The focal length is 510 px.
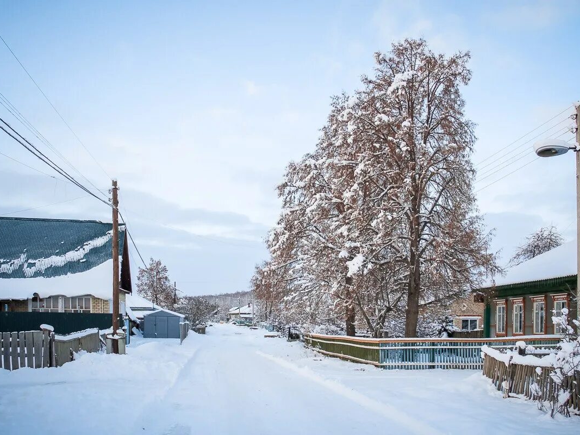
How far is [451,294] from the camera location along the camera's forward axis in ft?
76.8

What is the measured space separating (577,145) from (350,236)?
11941 millimetres

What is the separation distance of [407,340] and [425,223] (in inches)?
211

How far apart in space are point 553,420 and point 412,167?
41.9 ft

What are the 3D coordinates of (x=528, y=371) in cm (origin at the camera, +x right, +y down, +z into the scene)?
(528, 340, 1110)

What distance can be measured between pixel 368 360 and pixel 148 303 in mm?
39111

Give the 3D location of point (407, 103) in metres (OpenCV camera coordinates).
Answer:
(5.10, -4.94, 21.89)

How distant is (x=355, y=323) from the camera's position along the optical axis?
28198 millimetres

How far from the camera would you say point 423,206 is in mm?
22604

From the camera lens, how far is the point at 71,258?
34194mm

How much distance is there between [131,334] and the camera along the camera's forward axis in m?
48.3

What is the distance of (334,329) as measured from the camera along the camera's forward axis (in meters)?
33.8

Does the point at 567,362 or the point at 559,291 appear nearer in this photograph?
the point at 567,362

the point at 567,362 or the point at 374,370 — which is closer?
the point at 567,362

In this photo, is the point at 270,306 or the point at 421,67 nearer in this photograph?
the point at 421,67

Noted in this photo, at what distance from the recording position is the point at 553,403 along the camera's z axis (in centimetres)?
973

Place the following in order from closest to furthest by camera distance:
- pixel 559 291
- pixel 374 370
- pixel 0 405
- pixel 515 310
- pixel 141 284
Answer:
pixel 0 405, pixel 374 370, pixel 559 291, pixel 515 310, pixel 141 284

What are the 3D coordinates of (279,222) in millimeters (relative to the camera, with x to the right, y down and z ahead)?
(-605, 261, 28790)

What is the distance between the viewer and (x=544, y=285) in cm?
2236

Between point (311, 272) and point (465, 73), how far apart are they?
13.1 metres

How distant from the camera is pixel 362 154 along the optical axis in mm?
21927

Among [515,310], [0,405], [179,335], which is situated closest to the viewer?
[0,405]

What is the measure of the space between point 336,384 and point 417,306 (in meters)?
8.37
